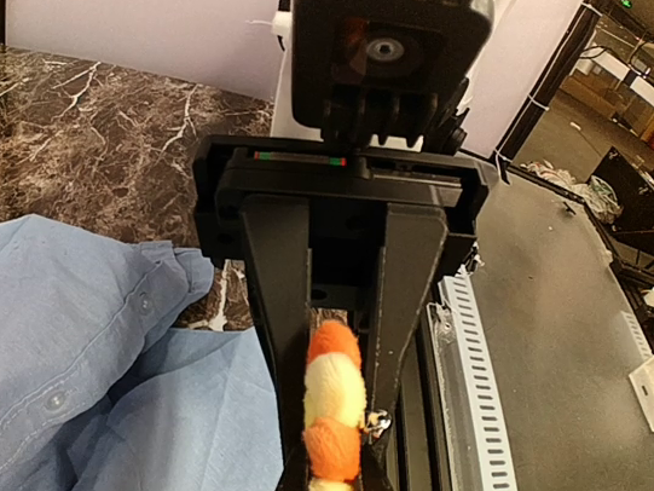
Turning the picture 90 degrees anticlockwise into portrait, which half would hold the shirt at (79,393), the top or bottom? Bottom.
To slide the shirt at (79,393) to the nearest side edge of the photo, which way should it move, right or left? Left.
